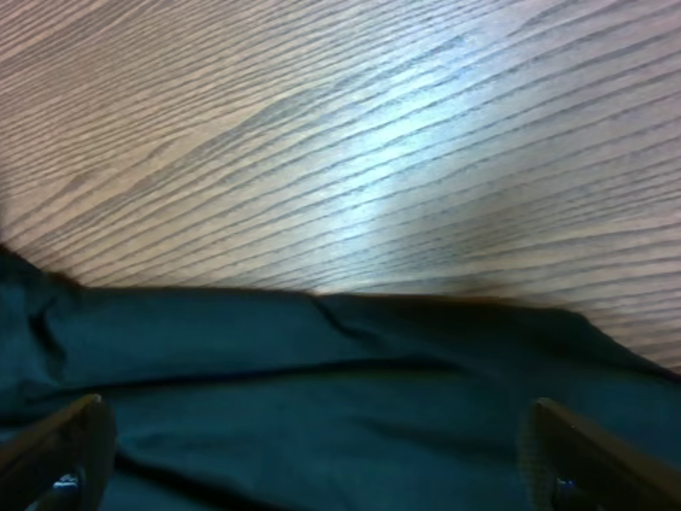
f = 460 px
Seen from the camera, which is farther off, the surface at x=573, y=163 or the surface at x=248, y=257?
Answer: the surface at x=248, y=257
what depth is the surface at x=392, y=85 at
Answer: 26.4 cm
Of the surface at x=185, y=40 and the surface at x=60, y=229, which has the smaller depth?
Answer: the surface at x=185, y=40
What's the distance from my viewpoint to the surface at x=329, y=310?
Answer: 29.6 cm
From this vantage point, how far off is the surface at x=60, y=237?
Answer: 33.7 cm
